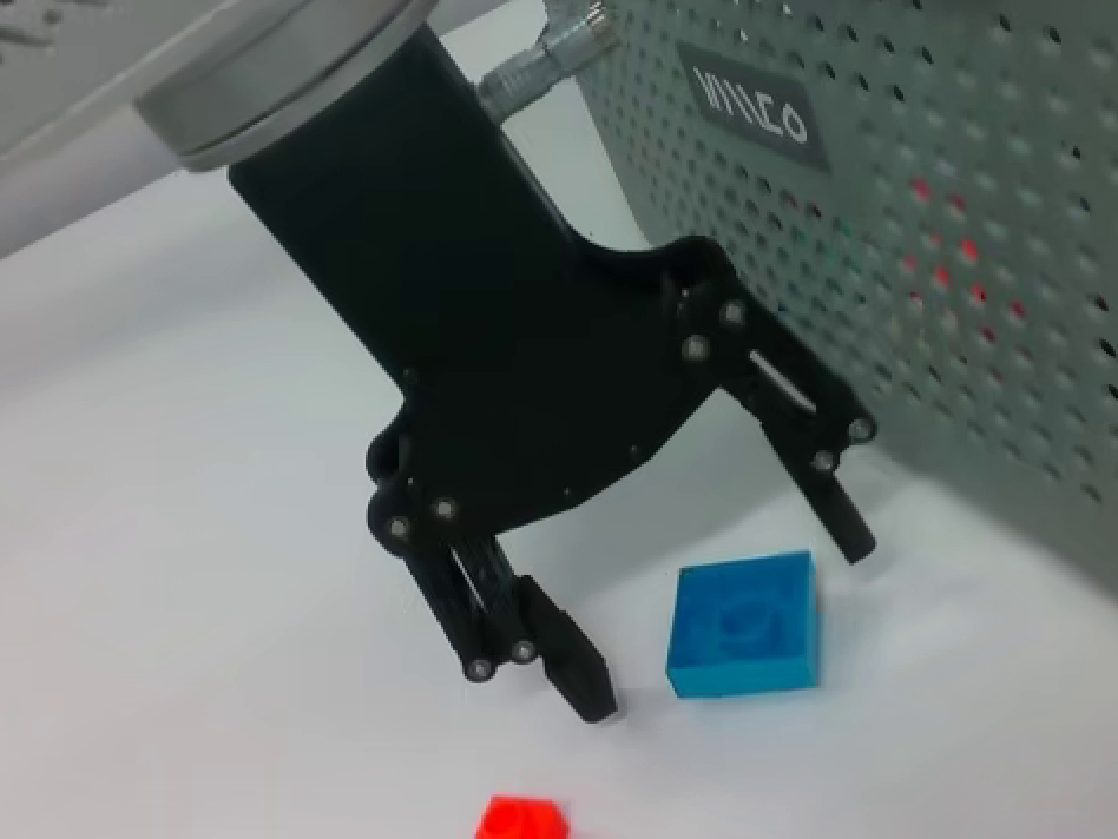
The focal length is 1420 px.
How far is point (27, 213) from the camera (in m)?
0.672
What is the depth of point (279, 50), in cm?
22.3
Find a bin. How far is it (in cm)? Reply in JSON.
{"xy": [1064, 109], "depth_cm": 21.8}
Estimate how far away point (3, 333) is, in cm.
59.0
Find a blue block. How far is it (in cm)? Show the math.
Position in the image: (746, 623)
Endpoints: (671, 634), (819, 618)
Size in the image = sqrt((819 - 671)^2 + (634 - 618)^2) = 149 px
Physical size ≈ 3.3 cm
Depth = focal length * physical size / size in the image = 1420 * 3.3 / 149 = 31.4 cm
